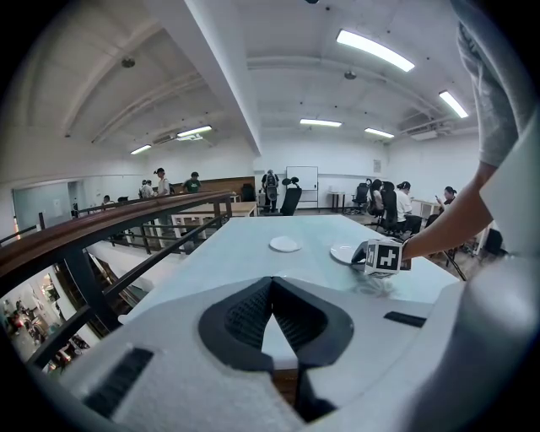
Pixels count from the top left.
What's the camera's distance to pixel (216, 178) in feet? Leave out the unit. 16.2
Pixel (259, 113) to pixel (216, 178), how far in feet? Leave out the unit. 9.7
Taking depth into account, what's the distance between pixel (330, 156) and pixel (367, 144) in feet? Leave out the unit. 6.7
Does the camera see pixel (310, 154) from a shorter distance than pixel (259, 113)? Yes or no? No.
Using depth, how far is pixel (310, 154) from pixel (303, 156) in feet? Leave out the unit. 1.0
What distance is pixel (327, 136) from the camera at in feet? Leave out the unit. 14.4
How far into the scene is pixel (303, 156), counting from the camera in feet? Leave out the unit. 15.1
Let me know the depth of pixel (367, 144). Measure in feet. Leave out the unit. 14.4
